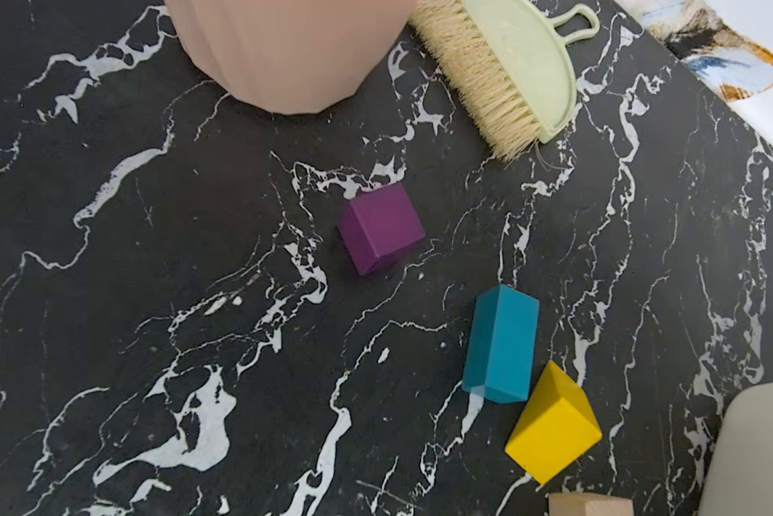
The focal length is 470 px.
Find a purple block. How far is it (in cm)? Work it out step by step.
Location: (381, 229)
Edges: (345, 243), (413, 210)
Apparent size = sqrt((413 - 345)^2 + (243 - 210)^2) = 76 px
True size ≈ 3.7 cm
Distance from the camera = focal length * true size / apparent size = 470 * 3.7 / 76 = 22.9 cm
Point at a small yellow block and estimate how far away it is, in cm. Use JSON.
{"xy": [557, 432], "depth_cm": 23.5}
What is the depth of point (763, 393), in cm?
28.3
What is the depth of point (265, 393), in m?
0.210
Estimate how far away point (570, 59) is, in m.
0.344
